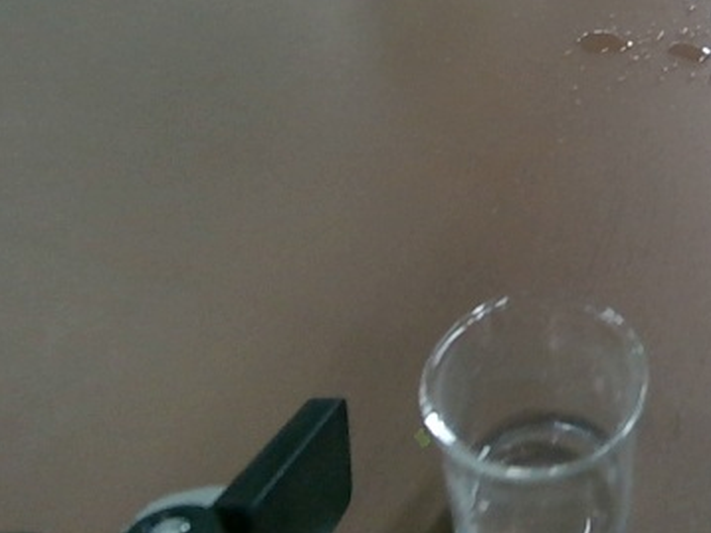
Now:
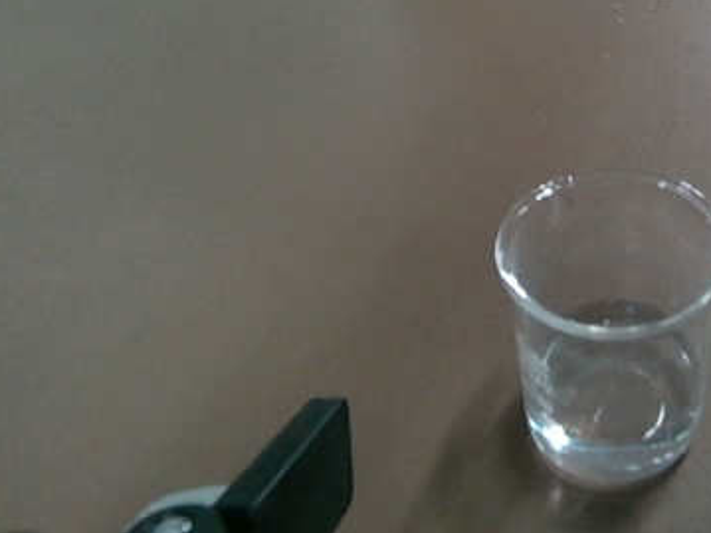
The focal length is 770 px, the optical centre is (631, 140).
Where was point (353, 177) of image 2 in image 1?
[304, 266]
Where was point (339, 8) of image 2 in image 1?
[302, 83]
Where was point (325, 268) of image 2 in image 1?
[270, 364]
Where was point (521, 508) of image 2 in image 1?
out of view
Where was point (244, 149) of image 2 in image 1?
[198, 234]
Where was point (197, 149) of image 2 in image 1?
[150, 233]
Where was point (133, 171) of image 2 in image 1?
[85, 256]
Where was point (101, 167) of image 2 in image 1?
[53, 252]
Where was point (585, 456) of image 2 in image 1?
out of view
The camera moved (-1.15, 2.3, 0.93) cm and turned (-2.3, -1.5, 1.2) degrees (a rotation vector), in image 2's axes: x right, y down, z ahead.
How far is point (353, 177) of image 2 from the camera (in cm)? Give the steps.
In image 1: (304, 266)
Lens distortion: small
Without the rotation = (304, 266) rotated by (2.3, 1.5, -1.2) degrees = (332, 240)
Parallax in y = 240 - 177 = 63 px
Pixels from centre = 240 - 140 = 100 px
Depth = (focal length * move down - pixels from centre * move ahead) / parallax = (770 * 2.3 - 100 * 0.93) / 63 = (1771 - 93) / 63 = 1678 / 63 = 26.6 cm
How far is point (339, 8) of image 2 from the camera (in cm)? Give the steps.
In image 1: (302, 83)
Lens distortion: small
Without the rotation = (302, 83) rotated by (2.3, 1.5, -1.2) degrees = (323, 59)
Parallax in y = 59 - 8 = 51 px
Pixels from centre = 59 - 140 = -81 px
Depth = (focal length * move down - pixels from centre * move ahead) / parallax = (770 * 2.3 - (-81) * 0.93) / 51 = (1771 - (-75.33)) / 51 = 1846.33 / 51 = 36.2 cm
